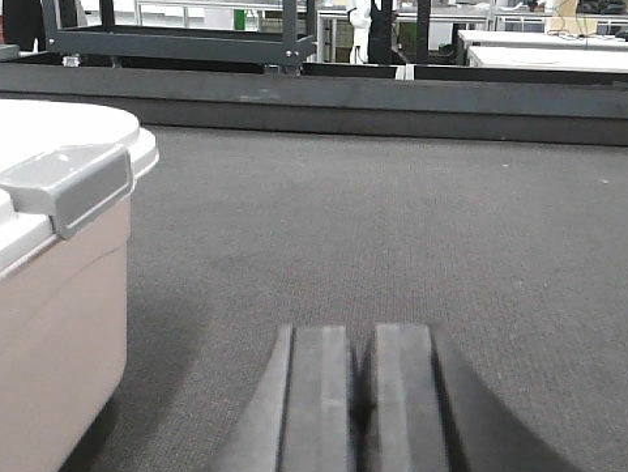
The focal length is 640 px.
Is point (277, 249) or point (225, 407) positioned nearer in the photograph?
point (225, 407)

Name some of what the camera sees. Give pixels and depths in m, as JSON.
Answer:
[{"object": "grey latch", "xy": [68, 181], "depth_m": 0.244}]

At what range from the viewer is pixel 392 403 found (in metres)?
0.092

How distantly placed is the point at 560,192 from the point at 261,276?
15.00 inches

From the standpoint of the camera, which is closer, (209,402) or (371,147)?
(209,402)

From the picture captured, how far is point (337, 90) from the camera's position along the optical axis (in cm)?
89.9

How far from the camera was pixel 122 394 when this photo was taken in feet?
1.256

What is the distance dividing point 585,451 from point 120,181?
263mm

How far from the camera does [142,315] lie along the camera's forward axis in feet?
1.527

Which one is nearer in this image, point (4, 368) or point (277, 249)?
point (4, 368)

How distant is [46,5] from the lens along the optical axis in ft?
4.967

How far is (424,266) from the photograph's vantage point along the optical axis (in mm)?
536

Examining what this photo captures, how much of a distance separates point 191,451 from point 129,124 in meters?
0.168

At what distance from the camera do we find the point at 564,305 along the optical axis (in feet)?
1.555

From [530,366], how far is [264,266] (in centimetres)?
22.8

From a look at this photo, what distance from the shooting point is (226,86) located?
3.014 ft

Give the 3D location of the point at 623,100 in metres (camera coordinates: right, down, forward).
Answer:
(0.432, -0.190, 0.874)

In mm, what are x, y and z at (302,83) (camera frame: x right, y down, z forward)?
(-16, -217, 907)
